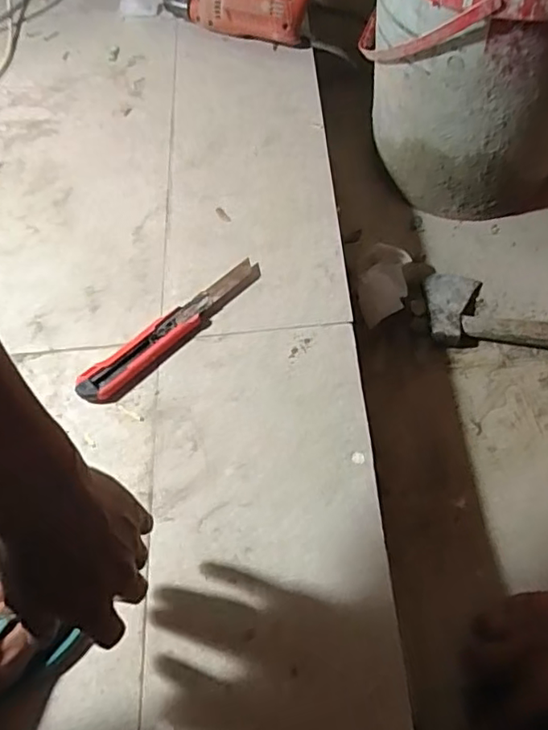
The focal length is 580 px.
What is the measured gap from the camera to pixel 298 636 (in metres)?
0.465

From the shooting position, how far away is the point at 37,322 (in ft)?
2.038

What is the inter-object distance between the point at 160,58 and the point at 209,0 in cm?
11.3

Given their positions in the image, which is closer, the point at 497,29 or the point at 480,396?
the point at 497,29

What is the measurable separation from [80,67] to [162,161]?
254mm

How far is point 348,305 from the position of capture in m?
0.599

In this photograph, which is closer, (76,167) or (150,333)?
(150,333)

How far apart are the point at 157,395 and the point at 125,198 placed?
268 millimetres

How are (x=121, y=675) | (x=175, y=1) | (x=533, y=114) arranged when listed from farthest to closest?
(x=175, y=1), (x=533, y=114), (x=121, y=675)

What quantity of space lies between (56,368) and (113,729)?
0.310 metres

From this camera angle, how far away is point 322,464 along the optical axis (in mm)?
524

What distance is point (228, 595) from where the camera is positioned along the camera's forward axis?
48.7 centimetres

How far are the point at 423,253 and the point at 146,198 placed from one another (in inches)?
14.75

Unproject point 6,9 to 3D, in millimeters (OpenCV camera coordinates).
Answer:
(-411, -550, 882)

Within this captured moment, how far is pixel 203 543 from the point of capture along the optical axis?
505 mm

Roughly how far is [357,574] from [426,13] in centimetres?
55.8

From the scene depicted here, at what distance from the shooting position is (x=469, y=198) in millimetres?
754

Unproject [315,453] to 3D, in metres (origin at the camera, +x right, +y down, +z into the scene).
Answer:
(0.038, 0.079, 0.530)

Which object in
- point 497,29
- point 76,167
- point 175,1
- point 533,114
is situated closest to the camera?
point 497,29

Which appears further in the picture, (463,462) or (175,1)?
(175,1)

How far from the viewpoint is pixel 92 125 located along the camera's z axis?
2.515 ft

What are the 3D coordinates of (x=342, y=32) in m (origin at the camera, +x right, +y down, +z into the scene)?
(0.119, -0.584, 0.959)

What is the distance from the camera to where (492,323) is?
69.7 cm
